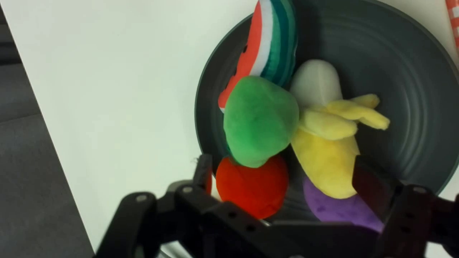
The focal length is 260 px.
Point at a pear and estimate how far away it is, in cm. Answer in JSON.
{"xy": [259, 119], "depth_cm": 19.4}
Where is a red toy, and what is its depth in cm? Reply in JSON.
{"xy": [252, 186], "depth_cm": 26.9}
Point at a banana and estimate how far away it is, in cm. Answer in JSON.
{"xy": [324, 157], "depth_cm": 21.5}
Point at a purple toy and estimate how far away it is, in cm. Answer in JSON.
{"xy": [341, 208], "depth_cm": 24.1}
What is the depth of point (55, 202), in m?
1.12
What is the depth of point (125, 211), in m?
0.10
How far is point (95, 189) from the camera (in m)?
0.50
